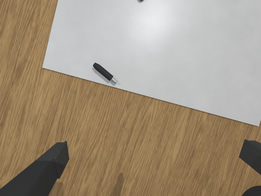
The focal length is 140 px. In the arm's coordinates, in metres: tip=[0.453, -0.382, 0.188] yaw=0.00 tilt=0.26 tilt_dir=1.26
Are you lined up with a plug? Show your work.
Plug: pixel (104, 72)
Where the gripper would land: (123, 113)
Gap right in the image ≈ -0.034 m
Gap up in the image ≈ 0.070 m
Image right, in the arm's axes = (cos(yaw), sin(yaw)) = (cos(0.00), sin(0.00)) = (1.000, 0.000)
Image up, in the arm's axes = (-sin(yaw), cos(yaw)) = (0.000, 1.000)
Move = gap right × image right + gap up × image up = -0.034 × (1.000, 0.000) + 0.070 × (0.000, 1.000) = (-0.034, 0.070) m
Target = tip + move = (0.453, -0.382) + (-0.034, 0.070) = (0.419, -0.312) m
Length of the move = √((-0.034)² + 0.070²) = 0.078 m
Lined up (within 0.02 m)? 0.078 ≥ 0.02, so no
